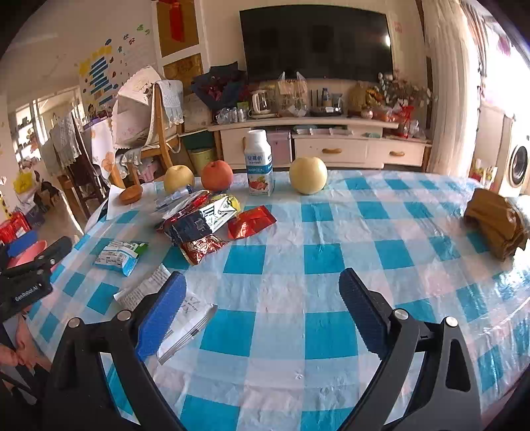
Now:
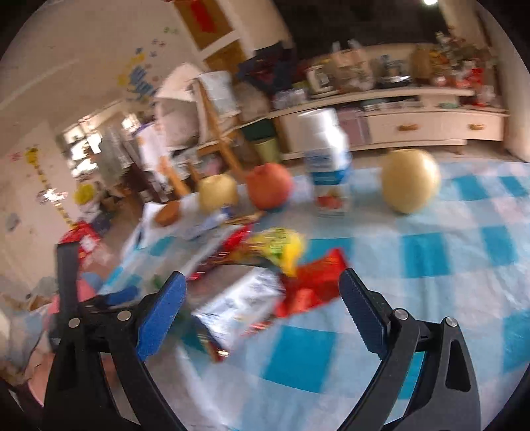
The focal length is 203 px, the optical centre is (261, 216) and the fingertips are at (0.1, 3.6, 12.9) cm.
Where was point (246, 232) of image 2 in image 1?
[206, 198]
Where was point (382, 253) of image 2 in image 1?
[290, 211]
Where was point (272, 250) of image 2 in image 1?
[224, 203]
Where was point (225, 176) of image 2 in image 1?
[185, 167]
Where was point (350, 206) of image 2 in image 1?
[271, 189]
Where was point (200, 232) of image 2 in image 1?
[168, 201]
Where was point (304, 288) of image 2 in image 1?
[244, 223]
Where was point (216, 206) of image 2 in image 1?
[180, 185]
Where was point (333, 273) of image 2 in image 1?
[260, 214]
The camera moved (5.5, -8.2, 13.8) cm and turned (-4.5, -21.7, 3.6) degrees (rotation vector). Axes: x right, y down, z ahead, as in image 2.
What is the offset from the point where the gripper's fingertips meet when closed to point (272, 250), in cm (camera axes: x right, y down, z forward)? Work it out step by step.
In image 1: (224, 203)
Lens distortion: small
Corrected for the turn = (224, 203) rotated by (4.5, 21.7, -3.6) degrees = (301, 187)
Shift in y = 187 - 250 = -63 px
Pixels from centre = 187 - 216 = -29 px
Depth = (focal length * move down - pixels from centre * move ahead) / shift = (203 * (-8.2) - (-29) * 13.8) / (-63) = (-1664.6 - (-400.2)) / (-63) = -1264.4 / (-63) = 20.1 cm
Right of the camera = (x - centre x) * depth / focal length = (272 - 261) * 20.1 / 203 = 1.1 cm
Down from the camera = (y - centre y) * depth / focal length = (250 - 216) * 20.1 / 203 = 3.4 cm
From the fingertips = (right, down, depth) - fingertips = (1.1, 3.4, 20.1) - (0.1, 3.6, 12.9) = (1.0, -0.2, 7.2) cm
Would the fingertips close on that exact spot? no
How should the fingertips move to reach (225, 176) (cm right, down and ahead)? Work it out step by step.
In image 1: (185, 167)
Lens distortion: too large to triangulate
Depth by eye ≈ 35.0 cm
Right of the camera ≈ -6.4 cm
Down from the camera ≈ -7.1 cm
From the fingertips = (right, down, depth) - fingertips = (-6.4, -7.1, 35.0) - (0.1, 3.6, 12.9) = (-6.5, -10.7, 22.1) cm
Would the fingertips close on that exact spot? no
